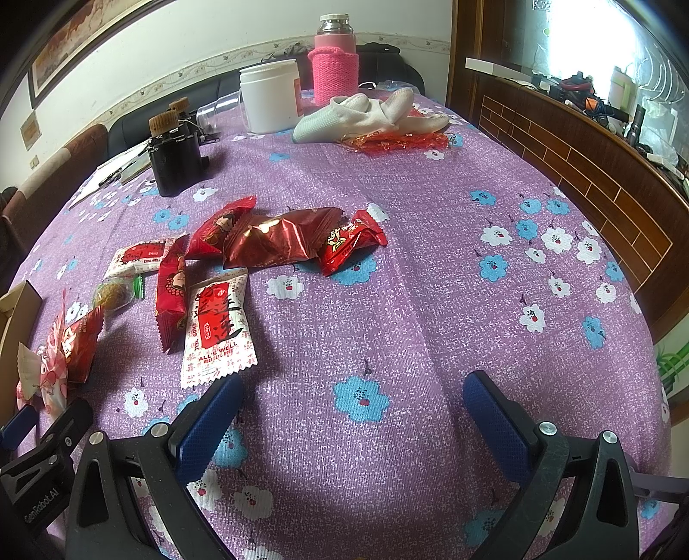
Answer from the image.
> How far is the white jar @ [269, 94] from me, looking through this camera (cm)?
25.6 centimetres.
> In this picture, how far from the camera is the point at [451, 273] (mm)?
144 millimetres.
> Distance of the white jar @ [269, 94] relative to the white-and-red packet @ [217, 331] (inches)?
12.4 inches.
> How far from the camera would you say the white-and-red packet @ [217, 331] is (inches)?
4.3 inches.
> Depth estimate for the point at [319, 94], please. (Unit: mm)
342 millimetres.
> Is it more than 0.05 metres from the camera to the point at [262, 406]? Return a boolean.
True
